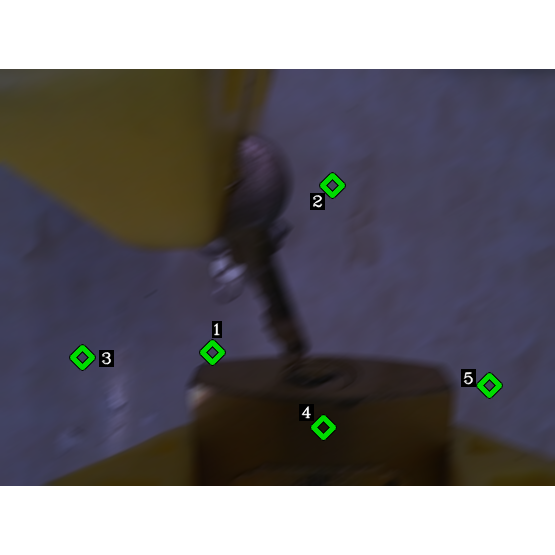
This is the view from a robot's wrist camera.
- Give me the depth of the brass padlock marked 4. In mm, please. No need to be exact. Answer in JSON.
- {"value_mm": 74}
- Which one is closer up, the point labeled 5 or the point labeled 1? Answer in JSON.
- {"value": "point labeled 1"}
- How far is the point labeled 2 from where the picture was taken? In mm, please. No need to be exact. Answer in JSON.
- {"value_mm": 288}
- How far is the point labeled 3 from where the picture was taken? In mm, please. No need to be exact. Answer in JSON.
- {"value_mm": 249}
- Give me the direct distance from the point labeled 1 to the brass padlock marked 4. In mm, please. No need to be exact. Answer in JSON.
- {"value_mm": 205}
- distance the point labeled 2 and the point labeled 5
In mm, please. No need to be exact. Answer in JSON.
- {"value_mm": 215}
